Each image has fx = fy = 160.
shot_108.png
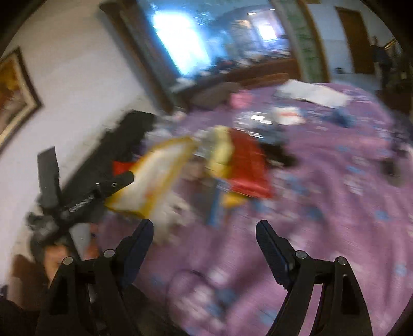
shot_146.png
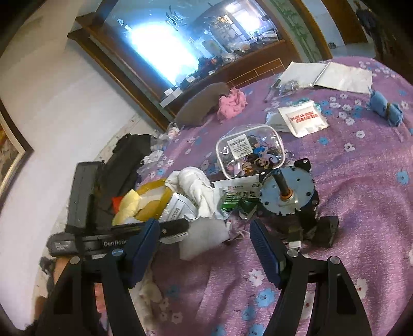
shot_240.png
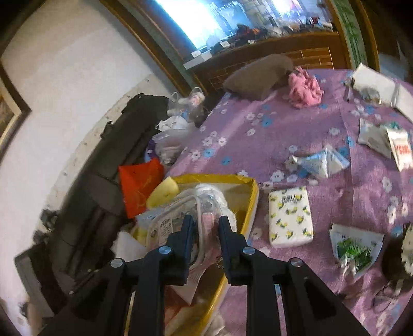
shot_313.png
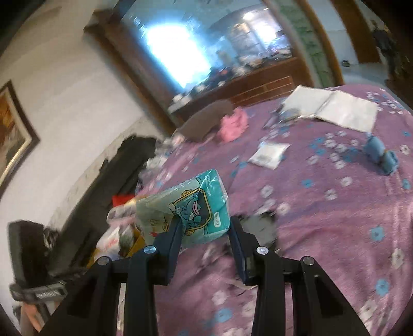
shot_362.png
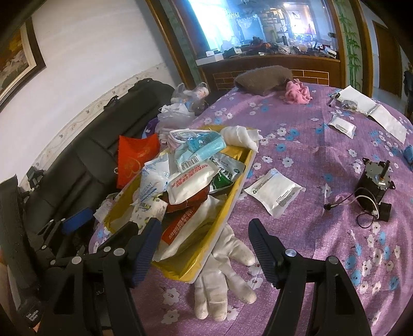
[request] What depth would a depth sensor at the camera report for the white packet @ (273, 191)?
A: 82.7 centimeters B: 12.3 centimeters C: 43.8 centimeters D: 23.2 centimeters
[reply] D: 23.2 centimeters
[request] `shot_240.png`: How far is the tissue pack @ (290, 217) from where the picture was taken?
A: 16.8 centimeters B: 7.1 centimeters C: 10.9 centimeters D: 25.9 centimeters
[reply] A: 16.8 centimeters
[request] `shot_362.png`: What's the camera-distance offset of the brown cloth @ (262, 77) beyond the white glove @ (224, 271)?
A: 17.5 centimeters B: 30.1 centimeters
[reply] B: 30.1 centimeters
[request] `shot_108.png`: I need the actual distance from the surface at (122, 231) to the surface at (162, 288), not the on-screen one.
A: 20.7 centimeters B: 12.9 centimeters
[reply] A: 20.7 centimeters
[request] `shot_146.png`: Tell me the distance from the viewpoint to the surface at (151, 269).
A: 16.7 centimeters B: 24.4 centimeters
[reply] B: 24.4 centimeters
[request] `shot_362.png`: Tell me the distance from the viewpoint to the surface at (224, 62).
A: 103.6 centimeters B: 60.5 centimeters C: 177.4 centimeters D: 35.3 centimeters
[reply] A: 103.6 centimeters
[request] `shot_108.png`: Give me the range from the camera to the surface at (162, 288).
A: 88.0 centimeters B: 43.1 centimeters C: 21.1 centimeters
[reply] C: 21.1 centimeters
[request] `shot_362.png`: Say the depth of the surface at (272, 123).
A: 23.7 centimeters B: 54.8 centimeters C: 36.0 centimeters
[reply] C: 36.0 centimeters
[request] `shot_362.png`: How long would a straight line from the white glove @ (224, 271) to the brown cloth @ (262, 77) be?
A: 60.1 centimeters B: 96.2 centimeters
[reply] A: 60.1 centimeters
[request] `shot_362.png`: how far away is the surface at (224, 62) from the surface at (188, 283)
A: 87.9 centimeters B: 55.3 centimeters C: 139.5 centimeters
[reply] C: 139.5 centimeters
